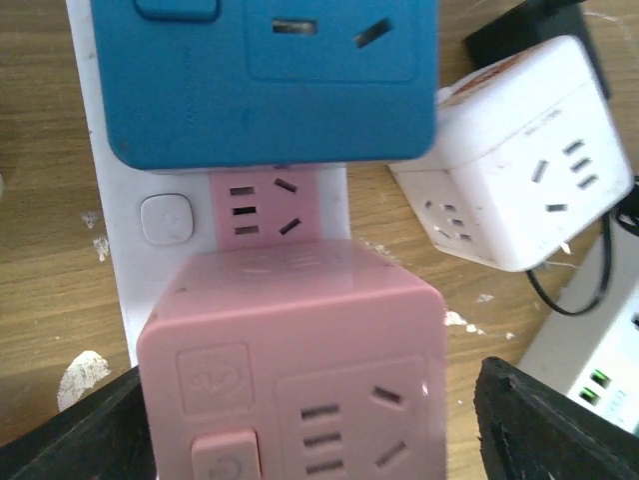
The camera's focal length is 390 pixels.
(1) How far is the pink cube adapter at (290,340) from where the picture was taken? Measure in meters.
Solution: 0.073 meters
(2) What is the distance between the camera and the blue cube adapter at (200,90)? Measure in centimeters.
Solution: 6.4 centimeters
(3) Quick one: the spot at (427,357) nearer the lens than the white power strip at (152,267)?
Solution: Yes
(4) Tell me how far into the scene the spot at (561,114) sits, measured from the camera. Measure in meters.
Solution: 0.118 meters
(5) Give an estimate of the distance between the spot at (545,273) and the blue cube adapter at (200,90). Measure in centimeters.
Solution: 19.3 centimeters
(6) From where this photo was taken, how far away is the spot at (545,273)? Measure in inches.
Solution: 7.7 inches
